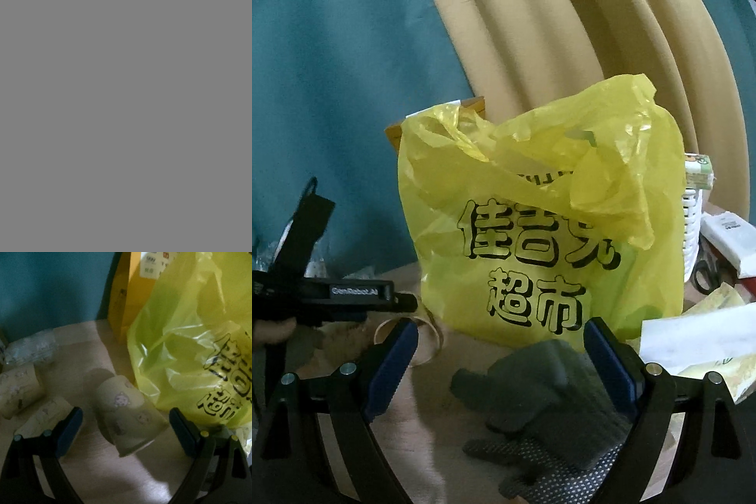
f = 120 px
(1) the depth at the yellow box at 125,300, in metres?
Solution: Estimated at 0.163 metres.
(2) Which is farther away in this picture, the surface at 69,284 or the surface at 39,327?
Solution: The surface at 39,327 is further.
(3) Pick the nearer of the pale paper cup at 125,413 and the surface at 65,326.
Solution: Going with the pale paper cup at 125,413.
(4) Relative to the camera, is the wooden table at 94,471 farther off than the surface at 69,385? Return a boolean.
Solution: false
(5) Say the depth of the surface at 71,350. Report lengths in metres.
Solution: The surface at 71,350 sits about 0.219 metres away.
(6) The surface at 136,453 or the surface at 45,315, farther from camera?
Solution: The surface at 45,315 is farther.
